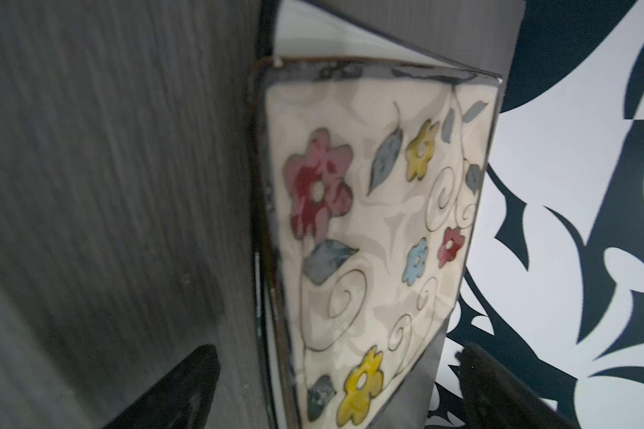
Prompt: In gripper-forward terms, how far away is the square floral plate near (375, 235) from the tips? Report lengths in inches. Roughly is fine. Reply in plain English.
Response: The gripper's remaining advance to be level with the square floral plate near (375, 235) is 2 in.

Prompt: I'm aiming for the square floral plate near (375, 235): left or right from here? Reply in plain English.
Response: To bring the tool in line with the square floral plate near (375, 235), nudge it right.

